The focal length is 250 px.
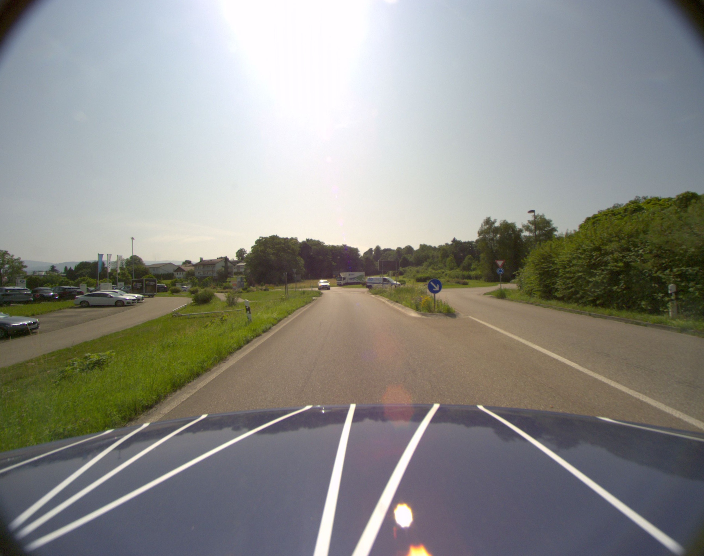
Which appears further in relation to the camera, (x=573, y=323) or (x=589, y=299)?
(x=589, y=299)

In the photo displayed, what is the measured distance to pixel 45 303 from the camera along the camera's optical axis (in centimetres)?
2213

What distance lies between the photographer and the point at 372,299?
2100 cm

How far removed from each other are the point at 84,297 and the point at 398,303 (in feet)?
98.4

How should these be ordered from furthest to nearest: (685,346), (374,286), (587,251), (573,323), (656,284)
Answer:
(374,286), (587,251), (573,323), (656,284), (685,346)

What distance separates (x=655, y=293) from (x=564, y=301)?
346cm

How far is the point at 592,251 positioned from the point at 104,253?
231 ft

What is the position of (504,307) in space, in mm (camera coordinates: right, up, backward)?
(8863, -1587, -14530)

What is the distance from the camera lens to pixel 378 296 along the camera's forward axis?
20999 mm

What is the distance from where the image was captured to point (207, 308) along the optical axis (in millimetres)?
21657

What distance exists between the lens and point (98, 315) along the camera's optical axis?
20.2 m

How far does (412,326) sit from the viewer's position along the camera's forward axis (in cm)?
845

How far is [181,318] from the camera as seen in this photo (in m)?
17.0

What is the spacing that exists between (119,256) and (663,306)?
243ft

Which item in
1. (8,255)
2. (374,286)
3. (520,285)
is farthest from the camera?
(8,255)

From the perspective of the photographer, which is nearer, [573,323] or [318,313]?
[573,323]

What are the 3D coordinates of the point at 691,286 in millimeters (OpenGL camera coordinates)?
(10113, -178, -7385)

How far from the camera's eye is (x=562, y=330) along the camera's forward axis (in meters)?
7.86

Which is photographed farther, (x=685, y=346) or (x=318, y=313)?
(x=318, y=313)

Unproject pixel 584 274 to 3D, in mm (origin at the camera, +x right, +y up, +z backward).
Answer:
(9368, 272, -10025)

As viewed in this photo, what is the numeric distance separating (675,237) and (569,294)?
13.1 ft

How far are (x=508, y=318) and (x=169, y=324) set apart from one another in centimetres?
1919

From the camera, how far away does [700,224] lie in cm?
821
